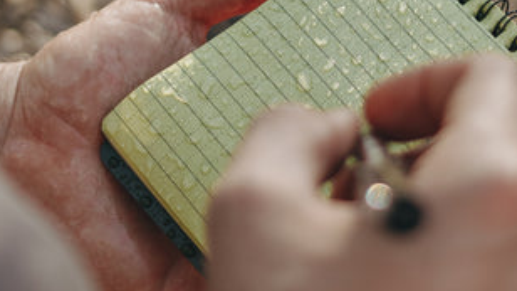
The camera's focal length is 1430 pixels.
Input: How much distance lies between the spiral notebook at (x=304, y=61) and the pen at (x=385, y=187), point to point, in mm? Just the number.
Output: 112
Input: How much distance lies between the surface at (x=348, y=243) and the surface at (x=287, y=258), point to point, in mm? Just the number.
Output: 15
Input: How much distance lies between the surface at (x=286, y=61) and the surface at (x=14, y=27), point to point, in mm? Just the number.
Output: 208
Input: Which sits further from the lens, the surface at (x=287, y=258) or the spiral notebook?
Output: spiral notebook
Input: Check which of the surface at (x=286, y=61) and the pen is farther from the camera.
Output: surface at (x=286, y=61)
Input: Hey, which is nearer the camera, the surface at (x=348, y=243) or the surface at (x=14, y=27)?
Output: surface at (x=348, y=243)
